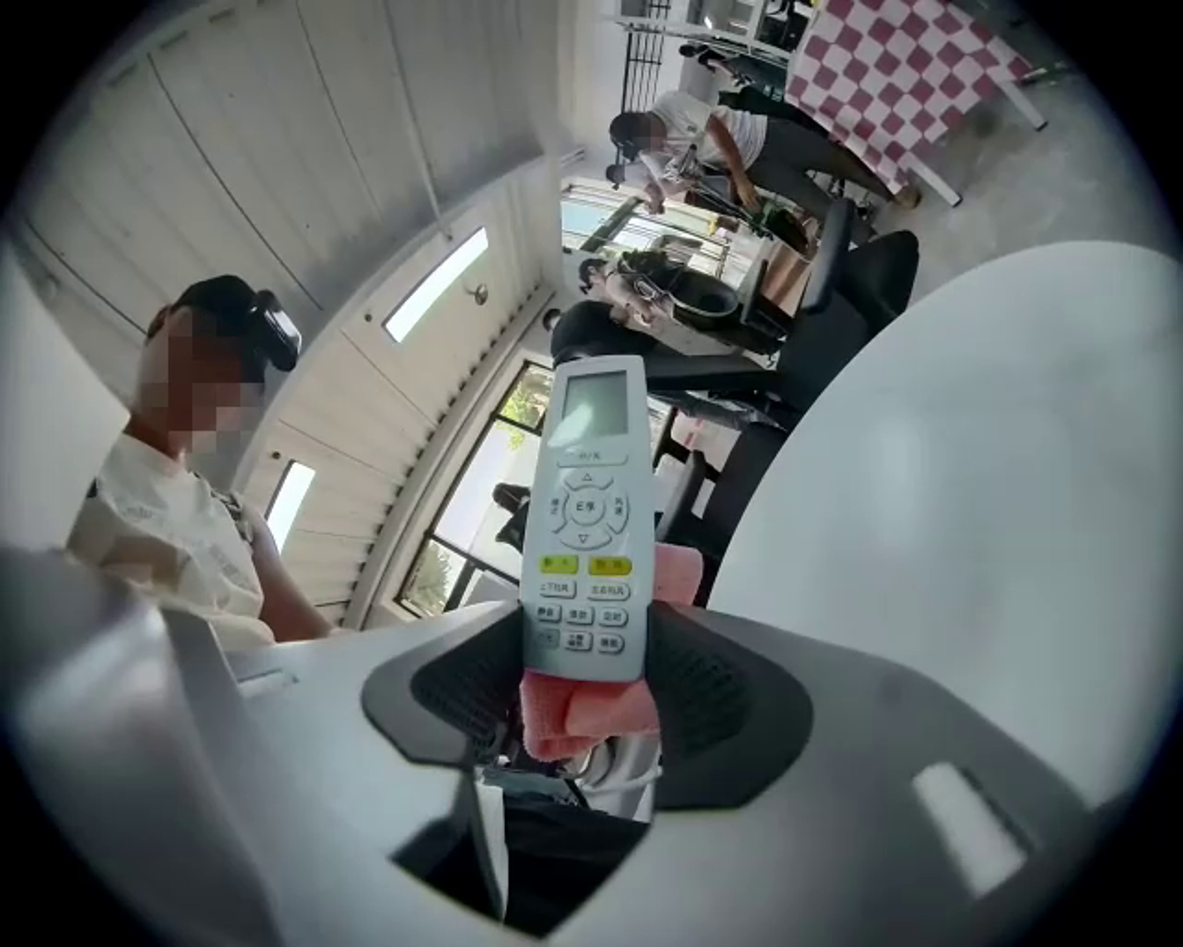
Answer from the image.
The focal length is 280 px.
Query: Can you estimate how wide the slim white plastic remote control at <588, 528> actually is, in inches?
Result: Around 1.8 inches, I'd say.
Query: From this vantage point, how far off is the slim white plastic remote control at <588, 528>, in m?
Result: Its depth is about 0.102 metres.
